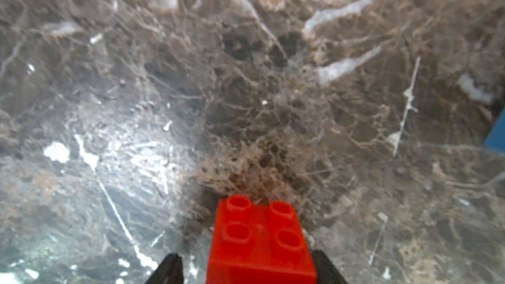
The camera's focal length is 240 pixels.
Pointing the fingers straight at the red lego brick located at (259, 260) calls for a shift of 0.004 metres right and 0.021 metres up.
